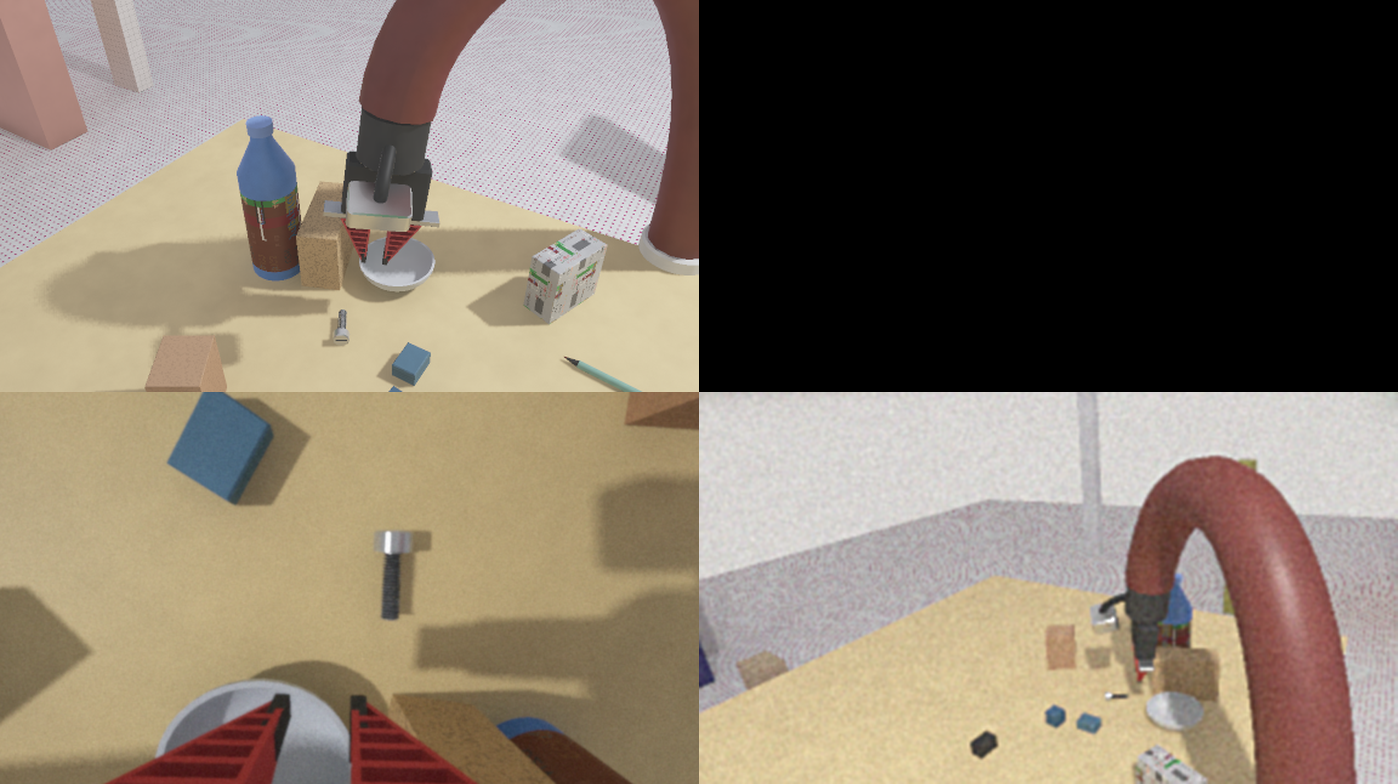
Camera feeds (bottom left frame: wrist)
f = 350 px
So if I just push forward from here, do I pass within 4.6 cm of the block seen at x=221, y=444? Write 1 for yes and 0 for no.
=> 0
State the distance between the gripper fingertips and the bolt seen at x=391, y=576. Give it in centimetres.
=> It measures 8.2 cm.
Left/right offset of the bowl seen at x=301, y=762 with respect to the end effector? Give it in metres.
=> Best guess: 0.019 m to the left.
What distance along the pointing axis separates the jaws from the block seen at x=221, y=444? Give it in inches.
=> About 2.3 in, forward only.
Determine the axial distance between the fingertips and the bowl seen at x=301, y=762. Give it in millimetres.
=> That'd be 64 mm.
